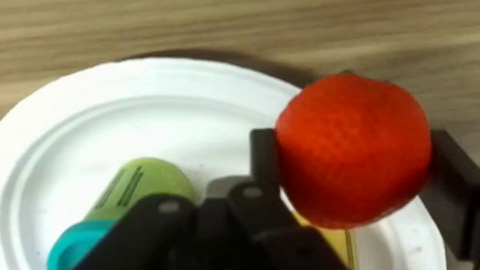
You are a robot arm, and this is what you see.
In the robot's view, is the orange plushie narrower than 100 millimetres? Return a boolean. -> True
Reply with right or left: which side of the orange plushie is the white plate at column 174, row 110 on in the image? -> left
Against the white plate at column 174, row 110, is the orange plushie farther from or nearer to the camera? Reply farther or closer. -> closer
